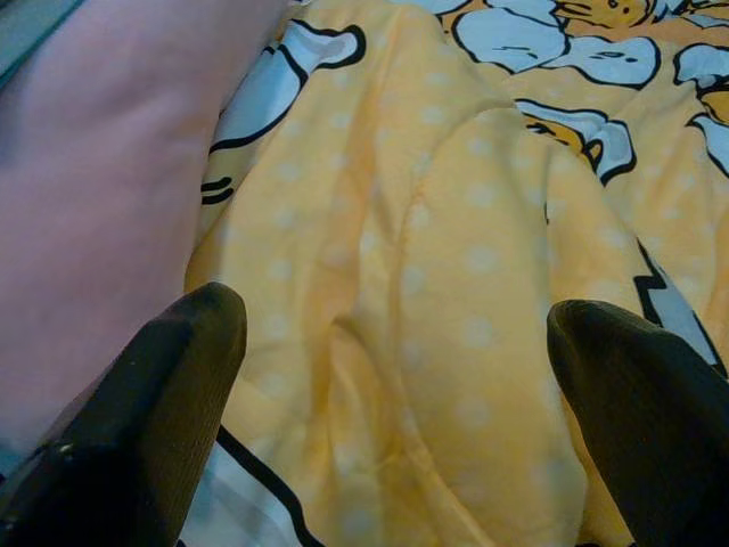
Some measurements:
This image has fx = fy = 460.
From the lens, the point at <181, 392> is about 68mm away.
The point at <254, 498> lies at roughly 184mm from the camera.
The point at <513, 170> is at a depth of 204mm.
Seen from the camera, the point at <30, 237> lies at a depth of 143mm.
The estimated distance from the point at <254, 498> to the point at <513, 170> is 177mm.
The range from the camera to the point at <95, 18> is 168mm.
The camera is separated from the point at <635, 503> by 75mm.
